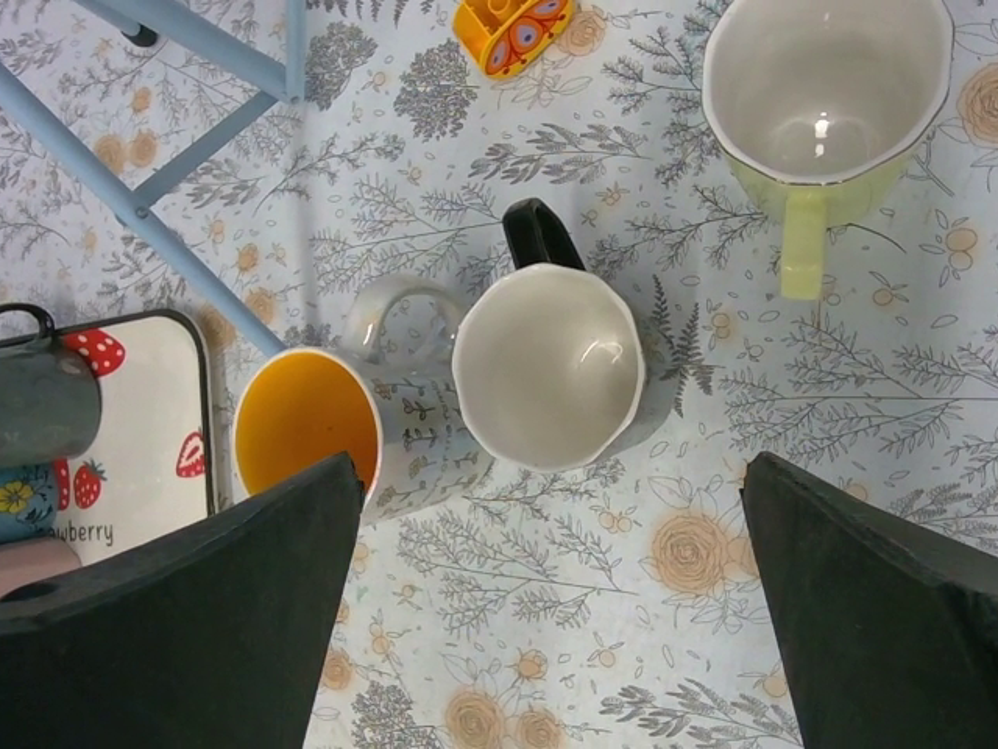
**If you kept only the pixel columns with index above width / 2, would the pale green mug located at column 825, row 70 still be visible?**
Yes

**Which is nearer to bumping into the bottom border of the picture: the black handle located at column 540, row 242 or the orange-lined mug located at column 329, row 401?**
The orange-lined mug

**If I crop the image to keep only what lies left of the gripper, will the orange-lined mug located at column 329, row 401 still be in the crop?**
Yes

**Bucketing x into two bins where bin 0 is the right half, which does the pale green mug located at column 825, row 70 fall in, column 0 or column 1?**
Column 0

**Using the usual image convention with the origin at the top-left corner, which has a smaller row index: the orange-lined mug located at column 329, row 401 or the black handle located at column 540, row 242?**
The black handle

